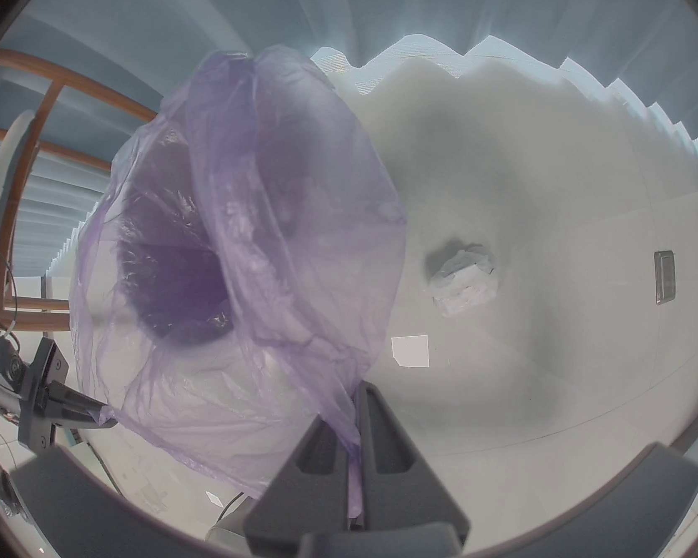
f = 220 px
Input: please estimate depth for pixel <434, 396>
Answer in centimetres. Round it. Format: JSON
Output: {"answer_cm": 31}
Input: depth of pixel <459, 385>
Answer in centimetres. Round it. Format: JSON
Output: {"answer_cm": 31}
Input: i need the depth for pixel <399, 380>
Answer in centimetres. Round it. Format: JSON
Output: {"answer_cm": 33}
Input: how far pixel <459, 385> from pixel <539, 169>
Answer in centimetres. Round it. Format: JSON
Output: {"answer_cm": 40}
